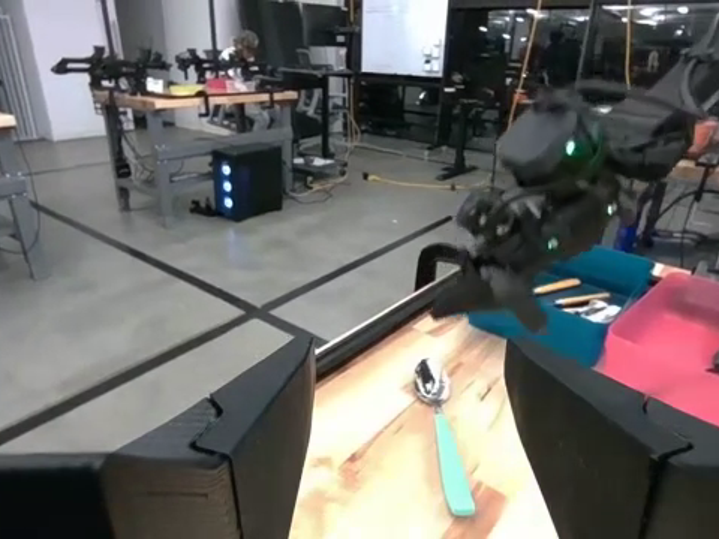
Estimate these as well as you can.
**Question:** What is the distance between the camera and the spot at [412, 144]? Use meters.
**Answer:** It's roughly 5.949m from the lens.

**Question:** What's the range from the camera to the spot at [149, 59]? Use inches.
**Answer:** I'd estimate 131.8in.

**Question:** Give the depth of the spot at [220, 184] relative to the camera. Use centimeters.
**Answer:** Looks like 347.1cm.

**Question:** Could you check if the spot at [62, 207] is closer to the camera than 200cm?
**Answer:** nope

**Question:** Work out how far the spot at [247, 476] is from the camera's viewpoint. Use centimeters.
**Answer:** The spot at [247, 476] sits about 6.5cm away.

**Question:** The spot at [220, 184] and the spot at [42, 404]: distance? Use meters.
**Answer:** Just about 2.083m.

